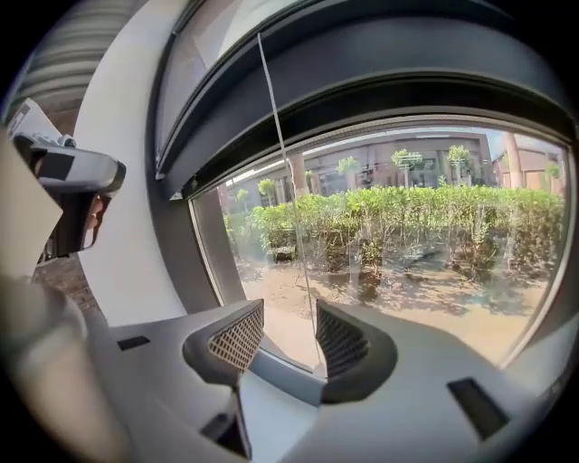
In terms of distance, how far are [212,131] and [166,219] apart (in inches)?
13.48

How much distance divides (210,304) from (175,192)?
0.411 m

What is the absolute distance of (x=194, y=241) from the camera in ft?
1.306

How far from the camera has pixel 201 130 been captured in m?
0.139

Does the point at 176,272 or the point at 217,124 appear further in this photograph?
the point at 176,272

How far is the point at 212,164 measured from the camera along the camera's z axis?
223 millimetres

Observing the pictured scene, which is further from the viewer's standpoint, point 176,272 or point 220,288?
point 220,288

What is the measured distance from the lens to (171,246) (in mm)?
344

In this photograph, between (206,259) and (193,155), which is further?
(206,259)

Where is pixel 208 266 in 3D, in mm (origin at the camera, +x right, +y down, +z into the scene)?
(-281, 119, 437)

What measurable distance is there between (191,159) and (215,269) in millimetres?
392

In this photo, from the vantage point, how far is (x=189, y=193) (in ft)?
1.067

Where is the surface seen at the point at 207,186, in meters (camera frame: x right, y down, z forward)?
(-0.187, -0.107, 0.284)

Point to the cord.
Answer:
[277,122]

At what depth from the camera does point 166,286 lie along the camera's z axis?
1.114 feet

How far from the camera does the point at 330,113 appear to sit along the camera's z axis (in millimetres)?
105

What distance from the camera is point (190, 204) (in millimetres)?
379

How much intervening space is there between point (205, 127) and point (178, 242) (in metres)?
0.367
